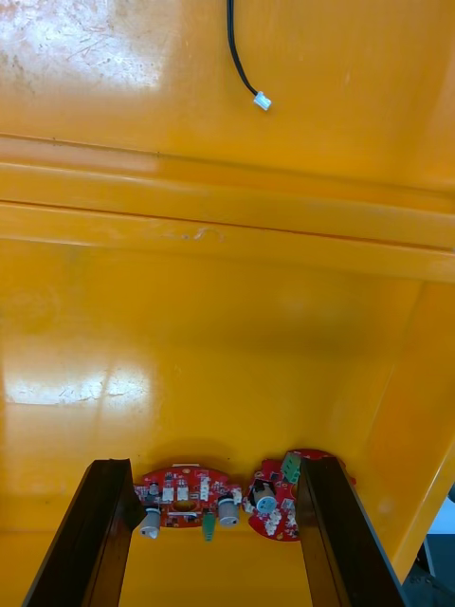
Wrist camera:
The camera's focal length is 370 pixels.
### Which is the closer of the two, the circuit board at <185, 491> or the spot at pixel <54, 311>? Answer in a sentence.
The nearer one is the spot at pixel <54, 311>.

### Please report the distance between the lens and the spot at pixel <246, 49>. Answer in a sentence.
That's 184 mm.

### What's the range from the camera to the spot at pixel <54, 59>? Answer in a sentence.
I'd say 179 mm.

